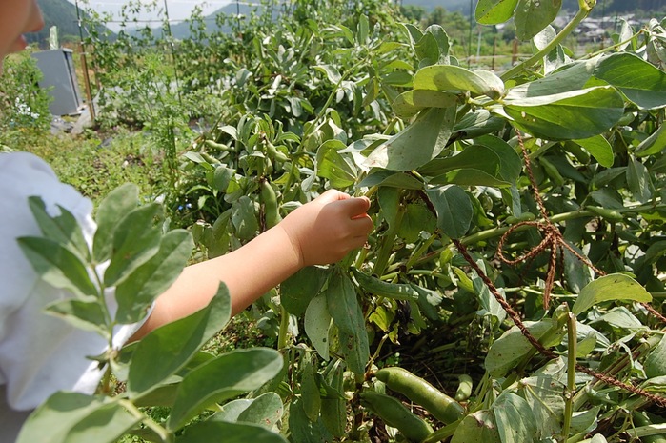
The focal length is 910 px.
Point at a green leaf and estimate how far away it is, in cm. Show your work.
Location: (567, 113)
Edge pixels: (509, 115), (623, 109)
Span in the image = sqrt((623 - 509)^2 + (115 - 109)^2) = 114 px
Real span ≈ 8.6 cm
Depth = focal length * real span / span in the image = 910 * 8.6 / 114 = 68.6 cm
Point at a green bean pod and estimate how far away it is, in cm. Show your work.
Location: (422, 393)
Edge pixels: (380, 369), (461, 417)
Span in the image = sqrt((461 - 380)^2 + (417 - 369)^2) = 94 px
Real span ≈ 10.3 cm
Depth = focal length * real span / span in the image = 910 * 10.3 / 94 = 99.7 cm
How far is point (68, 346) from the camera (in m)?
0.644
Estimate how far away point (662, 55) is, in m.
0.952
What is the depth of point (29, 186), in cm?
66.6
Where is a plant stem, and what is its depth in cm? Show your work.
Location: (550, 45)
Edge pixels: (503, 80), (591, 9)
Span in the image = sqrt((591 - 503)^2 + (80 - 9)^2) = 113 px
Real span ≈ 9.3 cm
Depth = focal length * real span / span in the image = 910 * 9.3 / 113 = 74.9 cm
